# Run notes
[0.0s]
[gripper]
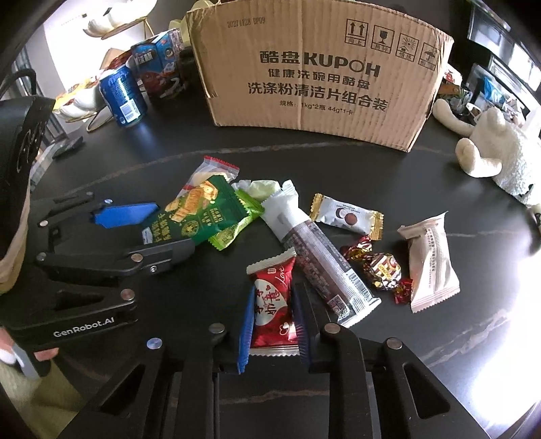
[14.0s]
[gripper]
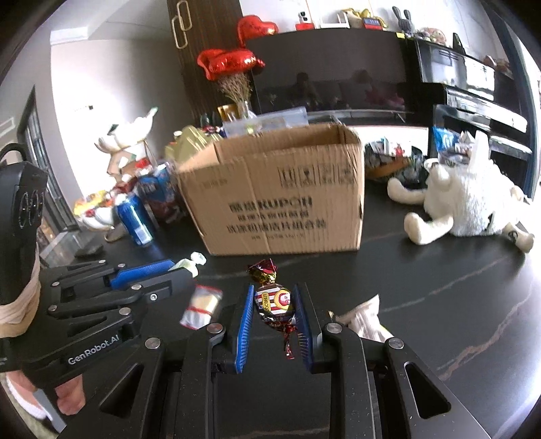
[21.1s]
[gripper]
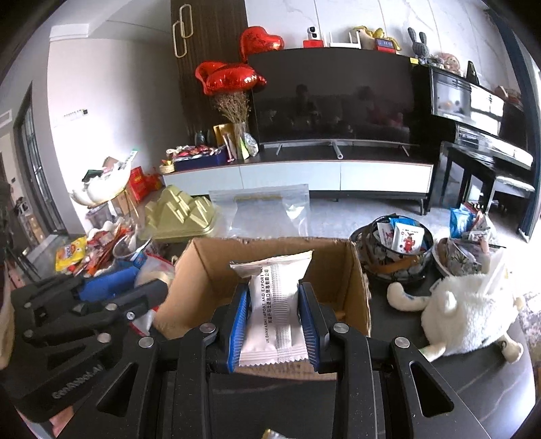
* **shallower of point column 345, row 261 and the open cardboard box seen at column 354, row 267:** open cardboard box seen at column 354, row 267
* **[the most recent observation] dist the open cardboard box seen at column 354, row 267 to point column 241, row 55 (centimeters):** 156.3
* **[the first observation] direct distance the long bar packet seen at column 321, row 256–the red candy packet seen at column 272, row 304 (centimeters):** 4.2
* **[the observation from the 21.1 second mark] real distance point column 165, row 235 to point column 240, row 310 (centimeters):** 40.0
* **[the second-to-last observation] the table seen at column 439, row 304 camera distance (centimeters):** 17.8
